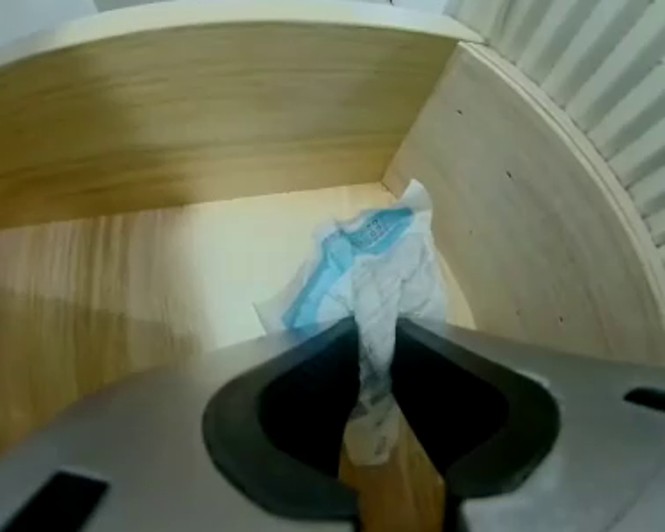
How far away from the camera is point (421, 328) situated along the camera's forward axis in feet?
0.31

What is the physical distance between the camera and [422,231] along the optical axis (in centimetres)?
11.2

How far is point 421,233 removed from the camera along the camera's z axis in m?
0.11

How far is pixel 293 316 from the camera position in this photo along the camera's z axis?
0.371ft

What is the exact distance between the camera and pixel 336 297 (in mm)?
110

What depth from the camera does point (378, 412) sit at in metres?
0.12

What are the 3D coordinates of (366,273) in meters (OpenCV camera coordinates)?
(0.013, 0.003, 0.109)

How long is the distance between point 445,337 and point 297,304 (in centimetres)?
5.9

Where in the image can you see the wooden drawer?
(155, 125)

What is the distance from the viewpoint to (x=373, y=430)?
0.394 ft

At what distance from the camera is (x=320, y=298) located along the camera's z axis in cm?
11.1

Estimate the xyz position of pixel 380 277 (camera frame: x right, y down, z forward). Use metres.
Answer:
(0.019, 0.005, 0.107)
